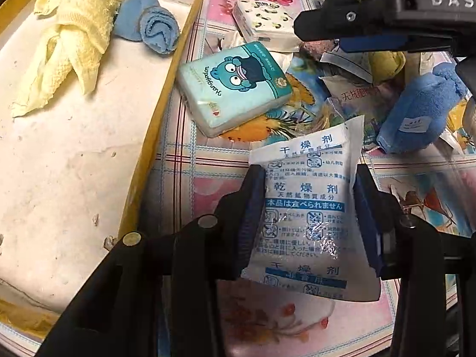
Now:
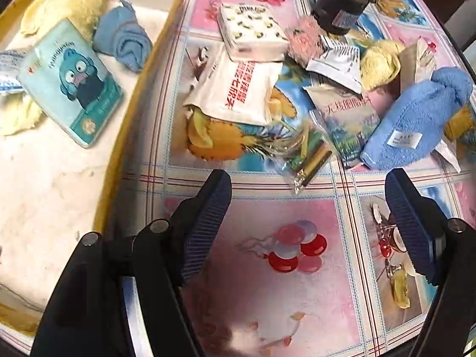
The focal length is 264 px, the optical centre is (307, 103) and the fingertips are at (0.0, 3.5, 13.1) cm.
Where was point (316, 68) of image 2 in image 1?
[330, 59]
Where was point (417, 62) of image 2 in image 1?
[421, 56]
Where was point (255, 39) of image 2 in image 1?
[274, 28]
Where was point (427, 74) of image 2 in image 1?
[429, 68]
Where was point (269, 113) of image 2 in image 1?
[289, 99]
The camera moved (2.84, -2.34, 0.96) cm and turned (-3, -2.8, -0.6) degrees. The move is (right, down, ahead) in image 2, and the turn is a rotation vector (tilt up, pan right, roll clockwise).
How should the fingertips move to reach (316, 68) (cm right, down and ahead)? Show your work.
Same point in image 1: (330, 59)
Lens distortion: small
With the camera's turn undone = (330, 59) rotated by (3, 2.8, 0.6) degrees = (344, 45)
Parallax in x = 344 - 316 = 28 px
Pixels from centre = 344 - 307 = 37 px
Depth = (focal length * move right - pixels from centre * move ahead) / parallax = (264 * 2.84 - 37 * 0.96) / 28 = (749.76 - 35.52) / 28 = 714.24 / 28 = 25.5 cm
Right of the camera = (x - centre x) * depth / focal length = (316 - 307) * 25.5 / 264 = 0.9 cm
Down from the camera = (y - centre y) * depth / focal length = (68 - 103) * 25.5 / 264 = -3.4 cm
From the fingertips = (right, down, depth) - fingertips = (0.9, -3.4, 25.5) - (0.0, 3.5, 13.1) = (0.9, -6.9, 12.4) cm
Would closing now pinch that exact spot? no
